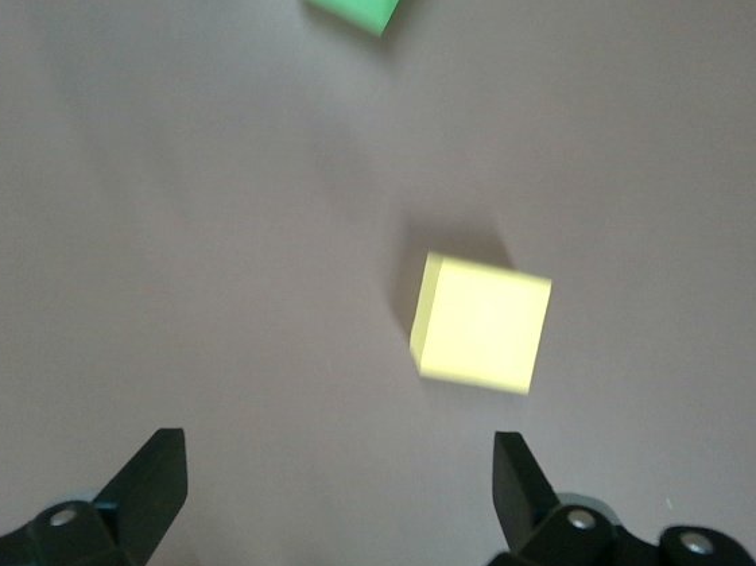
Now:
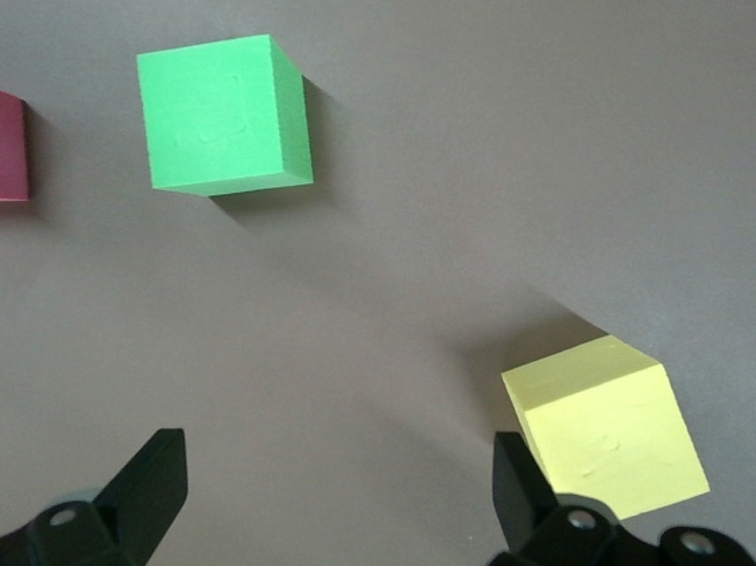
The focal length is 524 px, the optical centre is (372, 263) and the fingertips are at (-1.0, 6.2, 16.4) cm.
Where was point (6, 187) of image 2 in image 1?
out of view
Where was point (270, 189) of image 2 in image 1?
[347, 20]
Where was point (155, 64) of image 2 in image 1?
out of view
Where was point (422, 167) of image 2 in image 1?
[465, 70]
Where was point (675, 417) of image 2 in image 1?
[535, 336]
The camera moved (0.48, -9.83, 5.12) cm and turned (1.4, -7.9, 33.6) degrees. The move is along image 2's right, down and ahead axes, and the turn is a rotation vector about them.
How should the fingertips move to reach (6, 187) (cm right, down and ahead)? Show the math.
Match in image 1: out of view, so can't triangulate
Depth ≈ 28.6 cm
Right of the camera ≈ -20.2 cm
Down from the camera ≈ -4.2 cm
Offset = (right, down, depth) - fingertips = (-20.2, -4.2, 28.6) - (-1.0, 6.2, 16.4) = (-19.2, -10.4, 12.2) cm
Is that point where the fingertips would close? no
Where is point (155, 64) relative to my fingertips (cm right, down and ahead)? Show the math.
Match in image 1: out of view, so can't triangulate
Depth ≈ 23.0 cm
Right of the camera = (x - centre x) * depth / focal length = (155 - 372) * 23.0 / 524 = -9.5 cm
Down from the camera = (y - centre y) * depth / focal length = (64 - 263) * 23.0 / 524 = -8.7 cm
Offset = (right, down, depth) - fingertips = (-9.5, -8.7, 23.0) - (-1.0, 6.2, 16.4) = (-8.5, -14.9, 6.6) cm
Is that point where the fingertips would close? no
